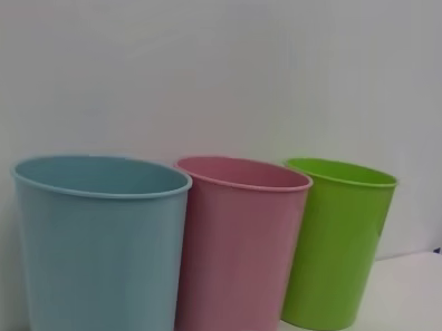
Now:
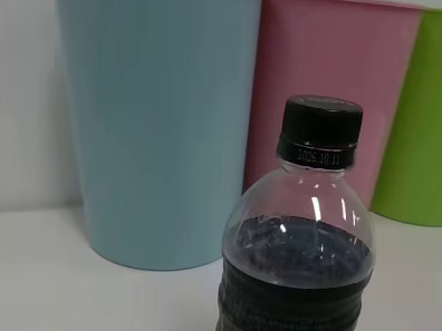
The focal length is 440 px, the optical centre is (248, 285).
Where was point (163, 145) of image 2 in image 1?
[112, 307]
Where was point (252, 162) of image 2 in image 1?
[181, 295]
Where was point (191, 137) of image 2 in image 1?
[135, 299]
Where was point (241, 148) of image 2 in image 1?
[174, 296]
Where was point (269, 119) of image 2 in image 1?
[195, 264]
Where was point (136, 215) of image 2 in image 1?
out of view
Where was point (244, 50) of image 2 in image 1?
[177, 230]
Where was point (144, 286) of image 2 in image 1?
out of view
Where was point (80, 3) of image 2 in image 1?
[44, 207]
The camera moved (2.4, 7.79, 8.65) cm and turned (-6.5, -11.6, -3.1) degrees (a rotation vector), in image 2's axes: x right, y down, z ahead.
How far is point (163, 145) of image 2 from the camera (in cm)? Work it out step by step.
Same point in image 1: (112, 307)
Lens distortion: small
Corrected for the turn = (112, 307) rotated by (6.5, 11.6, 3.1) degrees = (205, 252)
Shift in y = 252 - 145 = 107 px
Pixels from centre = 252 - 285 = -33 px
Depth = (focal length · move down - pixels from centre · move ahead) / shift = (440 · 7.79 - (-33) · 8.65) / 107 = (3427.6 - (-285.45)) / 107 = 3713.05 / 107 = 34.7 cm
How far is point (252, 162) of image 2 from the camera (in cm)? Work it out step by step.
Same point in image 1: (181, 295)
Lens distortion: small
Corrected for the turn = (181, 295) rotated by (6.5, 11.6, 3.1) degrees = (271, 244)
Shift in y = 244 - 162 = 82 px
Pixels from centre = 244 - 285 = -41 px
Depth = (focal length · move down - pixels from centre · move ahead) / shift = (440 · 7.79 - (-41) · 8.65) / 82 = (3427.6 - (-354.65)) / 82 = 3782.25 / 82 = 46.1 cm
